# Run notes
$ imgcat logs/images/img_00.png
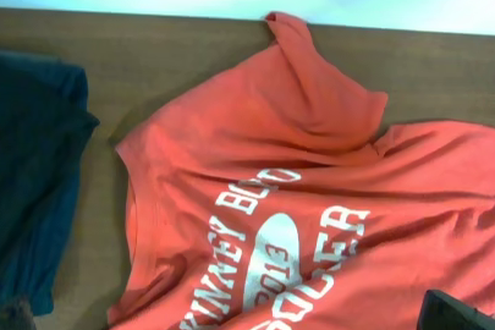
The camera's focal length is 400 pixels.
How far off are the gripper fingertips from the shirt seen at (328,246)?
0.36 m
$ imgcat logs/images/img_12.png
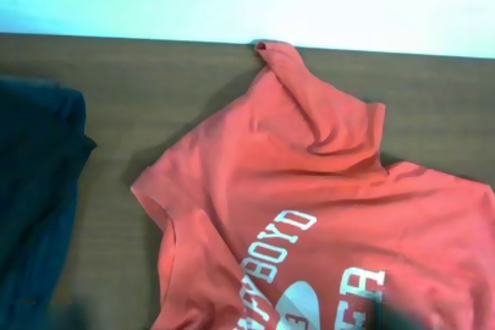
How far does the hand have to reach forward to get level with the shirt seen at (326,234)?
0.31 m
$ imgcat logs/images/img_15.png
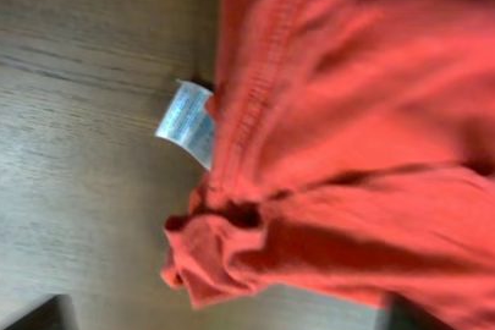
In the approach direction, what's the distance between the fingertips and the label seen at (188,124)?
0.13 m
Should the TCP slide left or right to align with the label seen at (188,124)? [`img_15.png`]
left
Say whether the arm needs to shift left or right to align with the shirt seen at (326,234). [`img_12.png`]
right
